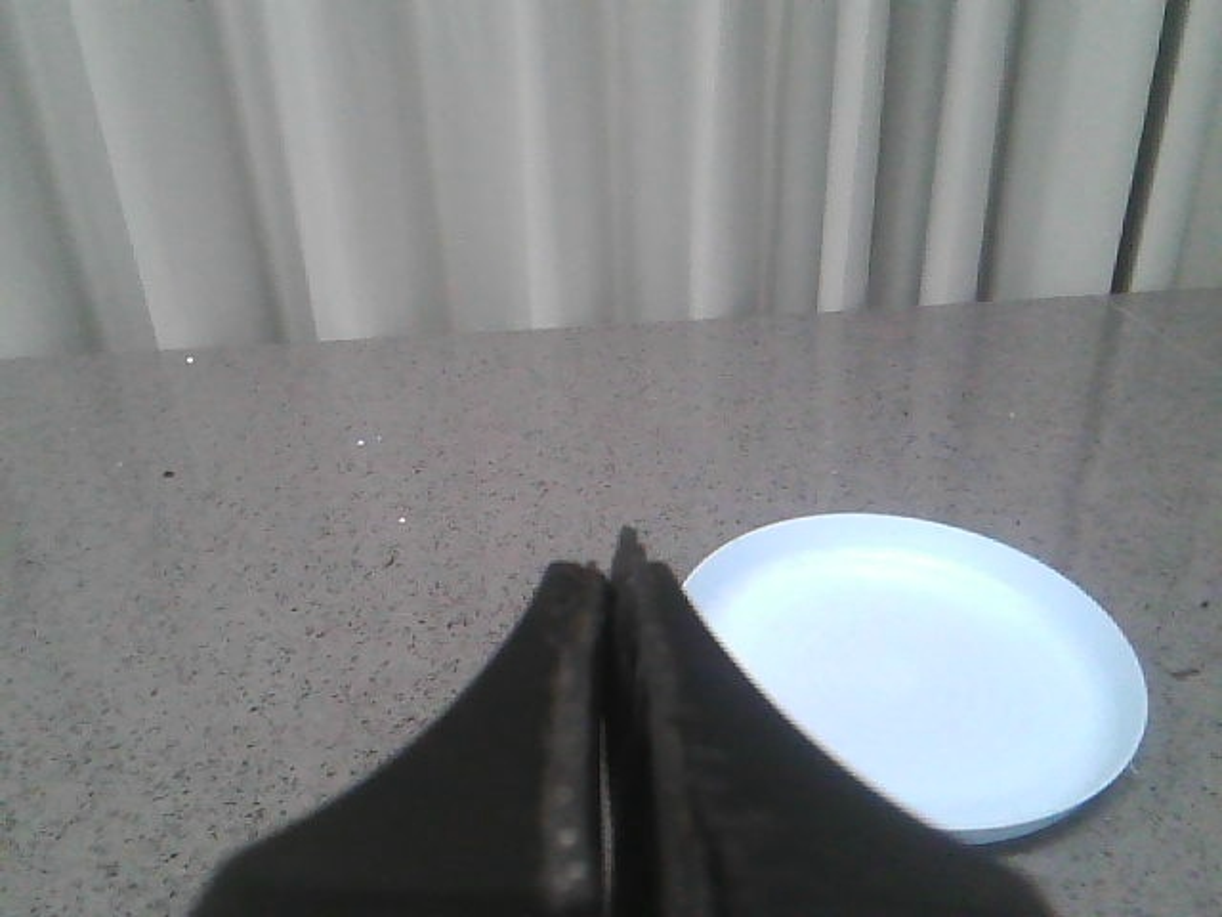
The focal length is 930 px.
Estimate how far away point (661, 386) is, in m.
0.662
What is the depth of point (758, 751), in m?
0.076
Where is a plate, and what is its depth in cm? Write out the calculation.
Location: (940, 660)
Edge pixels: (773, 526), (1101, 788)
Size in the image = sqrt((1101 - 773)^2 + (788 - 526)^2) = 420 px
Real size ≈ 18.1 cm
Depth = focal length * real size / size in the image = 930 * 18.1 / 420 = 40.1 cm
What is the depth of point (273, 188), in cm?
73.8
